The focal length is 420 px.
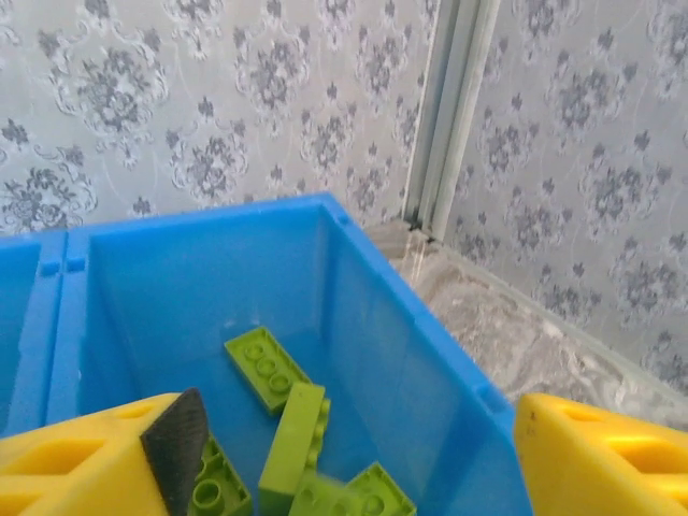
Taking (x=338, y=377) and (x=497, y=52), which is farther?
(x=497, y=52)

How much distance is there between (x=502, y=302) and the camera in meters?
0.379

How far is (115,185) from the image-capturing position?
29.3cm

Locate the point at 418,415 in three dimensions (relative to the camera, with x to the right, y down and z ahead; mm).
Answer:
(33, 74, 199)

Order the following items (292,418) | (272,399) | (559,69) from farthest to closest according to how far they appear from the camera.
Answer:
(559,69) > (272,399) > (292,418)

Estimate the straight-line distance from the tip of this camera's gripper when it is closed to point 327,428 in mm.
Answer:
181

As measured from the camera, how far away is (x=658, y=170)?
333 mm

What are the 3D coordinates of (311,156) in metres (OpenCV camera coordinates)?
(-0.035, -0.095, 0.391)

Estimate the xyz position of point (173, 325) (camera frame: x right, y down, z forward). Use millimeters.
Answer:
(-113, 43, 270)

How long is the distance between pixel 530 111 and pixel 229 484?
0.393 meters

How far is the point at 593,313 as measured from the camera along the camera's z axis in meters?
0.413

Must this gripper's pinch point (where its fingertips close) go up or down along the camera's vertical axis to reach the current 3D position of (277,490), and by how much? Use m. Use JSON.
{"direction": "down", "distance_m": 0.076}

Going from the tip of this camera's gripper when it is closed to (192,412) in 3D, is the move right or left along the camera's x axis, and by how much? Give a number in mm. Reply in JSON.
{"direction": "left", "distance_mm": 35}

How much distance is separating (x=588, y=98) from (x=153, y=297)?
0.374 meters

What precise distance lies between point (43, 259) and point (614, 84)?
413 mm

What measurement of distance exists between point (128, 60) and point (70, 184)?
89mm

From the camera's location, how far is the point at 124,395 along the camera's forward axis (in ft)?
0.713

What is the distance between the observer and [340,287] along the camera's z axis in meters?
0.265

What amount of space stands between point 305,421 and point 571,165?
0.327 metres

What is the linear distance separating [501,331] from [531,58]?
249 mm

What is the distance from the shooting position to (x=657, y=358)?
379mm

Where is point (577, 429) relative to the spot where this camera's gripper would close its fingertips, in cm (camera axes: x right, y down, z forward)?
(3.8, -0.6, -2.2)

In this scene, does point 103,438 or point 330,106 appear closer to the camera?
point 103,438

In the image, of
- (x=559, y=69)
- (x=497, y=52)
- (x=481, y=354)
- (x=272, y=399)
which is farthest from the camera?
(x=497, y=52)

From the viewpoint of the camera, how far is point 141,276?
243mm

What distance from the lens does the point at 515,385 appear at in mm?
304
